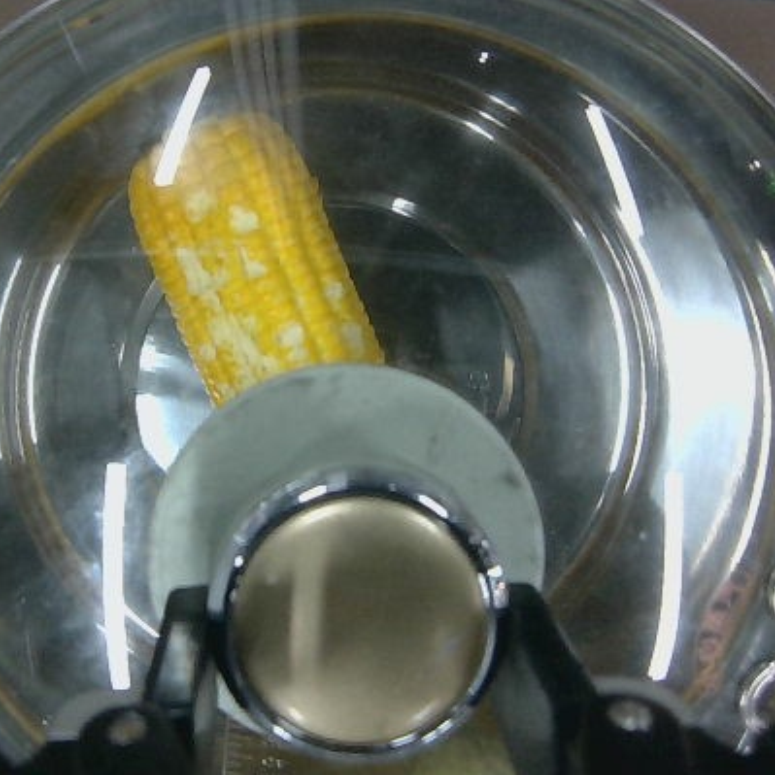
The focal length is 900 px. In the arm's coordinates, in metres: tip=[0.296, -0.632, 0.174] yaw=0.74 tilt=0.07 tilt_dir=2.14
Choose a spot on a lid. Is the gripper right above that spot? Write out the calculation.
Lid: at (630, 348)
Going straight down, the gripper lands at: (350, 634)
Error right in the picture ≈ 0.086 m
Error up in the picture ≈ 0.041 m
Picture right, in the arm's axes = (cos(yaw), sin(yaw)) = (cos(0.74), sin(0.74)) = (0.738, 0.674)
Picture up, in the arm's axes = (-sin(yaw), cos(yaw)) = (-0.674, 0.738)
Move = error right × picture right + error up × picture up = 0.086 × (0.738, 0.674) + 0.041 × (-0.674, 0.738) = (0.036, 0.088) m
Goal = tip + move = (0.296, -0.632) + (0.036, 0.088) = (0.332, -0.544) m
Distance to move = √(0.036² + 0.088²) = 0.095 m
Lined up (within 0.02 m)? 0.095 ≥ 0.02, so no
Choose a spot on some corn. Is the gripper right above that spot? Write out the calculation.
Corn: at (251, 259)
Going straight down, the gripper lands at: (350, 634)
Error right in the picture ≈ -0.018 m
Error up in the picture ≈ 0.068 m
Picture right, in the arm's axes = (cos(yaw), sin(yaw)) = (cos(0.74), sin(0.74)) = (0.738, 0.674)
Picture up, in the arm's axes = (-sin(yaw), cos(yaw)) = (-0.674, 0.738)
Move = error right × picture right + error up × picture up = -0.018 × (0.738, 0.674) + 0.068 × (-0.674, 0.738) = (-0.059, 0.038) m
Goal = tip + move = (0.296, -0.632) + (-0.059, 0.038) = (0.237, -0.594) m
Distance to move = √((-0.059)² + 0.038²) = 0.070 m
Lined up (within 0.02 m)? 0.070 ≥ 0.02, so no
